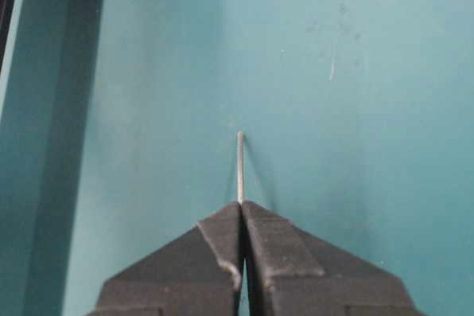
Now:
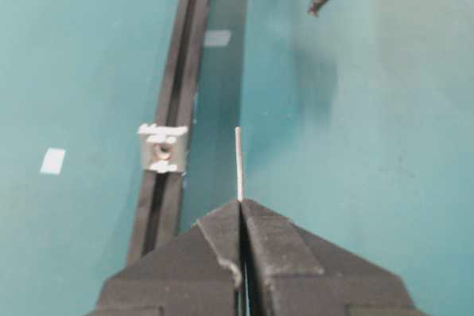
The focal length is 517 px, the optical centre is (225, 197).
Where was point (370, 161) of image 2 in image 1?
[294, 13]
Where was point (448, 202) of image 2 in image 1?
[401, 73]
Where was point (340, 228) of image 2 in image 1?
[238, 125]
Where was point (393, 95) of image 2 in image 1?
out of view
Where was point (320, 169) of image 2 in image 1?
[219, 33]
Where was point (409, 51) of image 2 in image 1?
out of view
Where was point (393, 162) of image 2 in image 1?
[328, 13]
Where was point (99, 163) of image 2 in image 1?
out of view
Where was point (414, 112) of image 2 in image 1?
out of view
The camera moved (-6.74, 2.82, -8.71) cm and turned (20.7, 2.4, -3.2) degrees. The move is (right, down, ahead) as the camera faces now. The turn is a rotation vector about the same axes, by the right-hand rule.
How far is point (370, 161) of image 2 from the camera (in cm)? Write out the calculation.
Match in image 1: (294, 13)
Lens distortion: small
With the camera's turn undone = (294, 13) rotated by (-20.7, -2.4, 3.2) degrees = (273, 211)
Parallax in x = 273 − 370 = -97 px
Pixels from centre = 273 − 225 = 48 px
Depth = (focal length × move right − pixels from centre × move ahead) ÷ parallax = (517 × (-6.74) − 48 × (-8.71)) ÷ (-97) = (-3484.58 − (-418.08)) ÷ (-97) = -3066.5 ÷ (-97) = 31.6 cm
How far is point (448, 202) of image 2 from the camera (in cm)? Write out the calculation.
Match in image 1: (401, 73)
Lens distortion: small
With the camera's turn undone = (401, 73) rotated by (-20.7, -2.4, 3.2) degrees = (376, 272)
Parallax in x = 376 − 448 = -72 px
Pixels from centre = 376 − 225 = 151 px
Depth = (focal length × move right − pixels from centre × move ahead) ÷ parallax = (517 × (-6.74) − 151 × (-8.71)) ÷ (-72) = (-3484.58 − (-1315.21)) ÷ (-72) = -2169.37 ÷ (-72) = 30.1 cm
